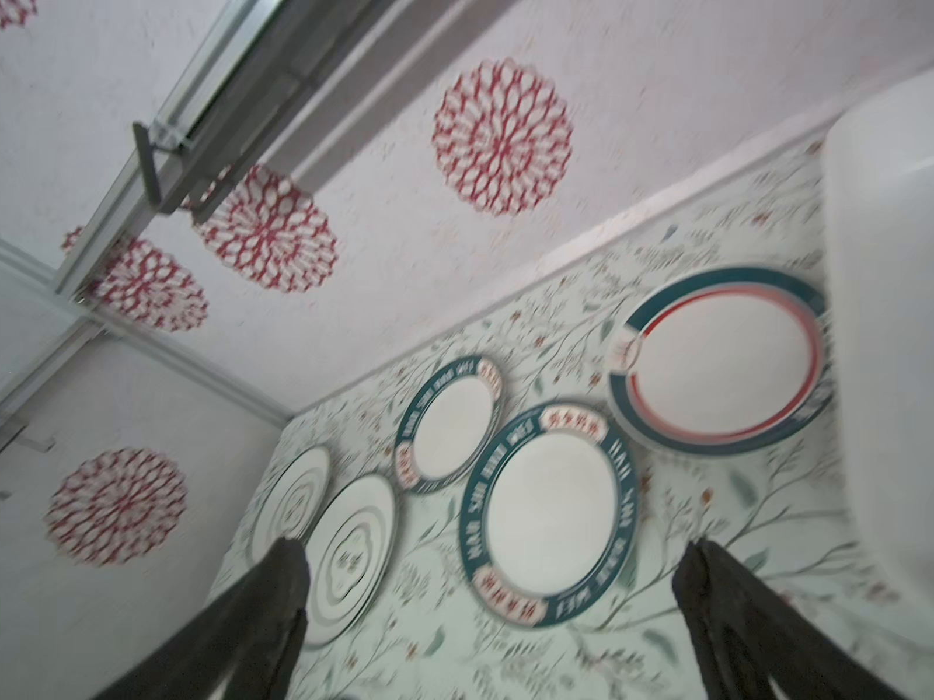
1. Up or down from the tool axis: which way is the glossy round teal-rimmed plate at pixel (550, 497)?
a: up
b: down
b
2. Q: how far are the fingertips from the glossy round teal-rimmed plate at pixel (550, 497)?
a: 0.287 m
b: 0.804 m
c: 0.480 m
a
